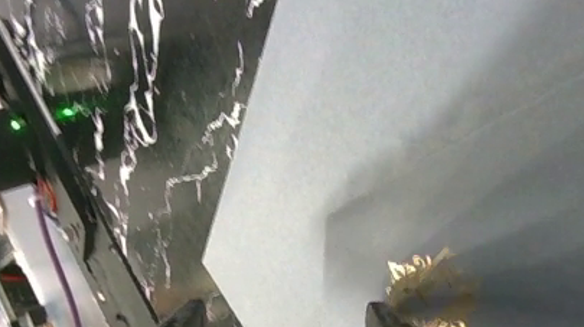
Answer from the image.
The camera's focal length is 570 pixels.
Tell me the sideways offset of the envelope at 475,87 relative to the end effector. Report lengths in meters.
right by 0.038 m
How far into the scene is the envelope at 475,87, counting from the camera? Report lengths in meters.
0.111 m
